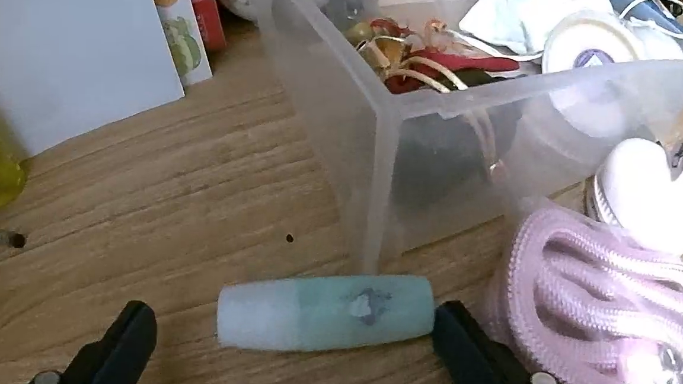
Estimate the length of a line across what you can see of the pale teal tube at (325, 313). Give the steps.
Physical size ~ 2.4 cm
Edge pixels: (324, 276), (327, 350)
Size in the image = sqrt((327 - 324)**2 + (350 - 276)**2) = 74 px
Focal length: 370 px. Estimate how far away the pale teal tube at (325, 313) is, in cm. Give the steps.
Depth = focal length * physical size / size in the image = 370 * 2.4 / 74 = 12.0 cm
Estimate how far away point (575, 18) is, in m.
0.125
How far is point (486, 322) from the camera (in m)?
0.103
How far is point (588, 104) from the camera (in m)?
0.086
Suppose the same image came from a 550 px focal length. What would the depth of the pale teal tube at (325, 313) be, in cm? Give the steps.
Depth = focal length * physical size / size in the image = 550 * 2.4 / 74 = 17.8 cm
